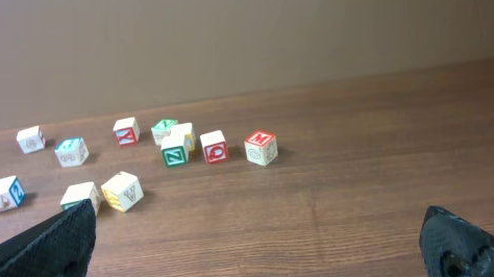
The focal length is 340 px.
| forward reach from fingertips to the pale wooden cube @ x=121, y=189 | 0.227 meters |
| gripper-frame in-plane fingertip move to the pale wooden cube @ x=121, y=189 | 0.154 meters to the left and 0.177 meters down |
